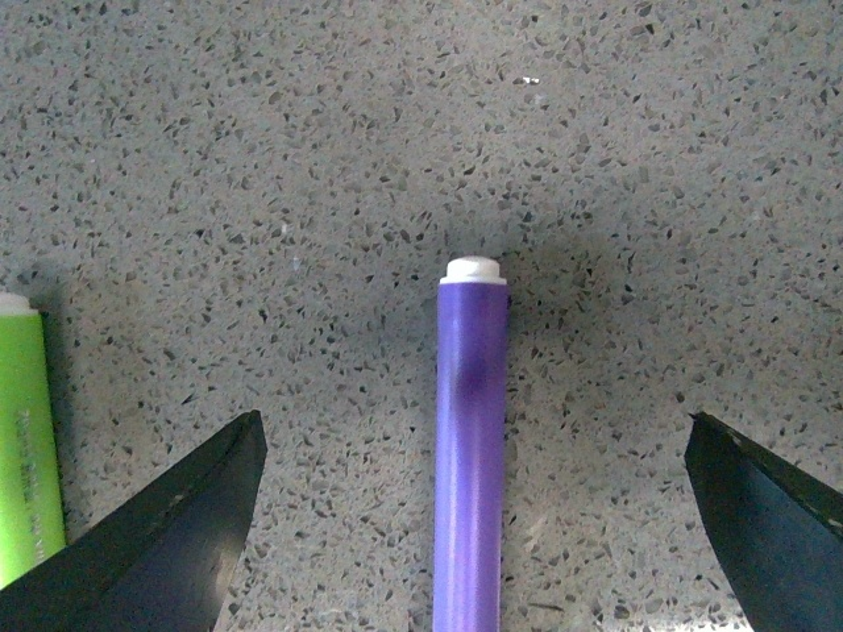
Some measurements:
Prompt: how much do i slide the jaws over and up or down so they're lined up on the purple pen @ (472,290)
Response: Adjust 0.2cm to the right and 1.7cm up.

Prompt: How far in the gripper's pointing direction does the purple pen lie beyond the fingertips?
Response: 2.7cm ahead.

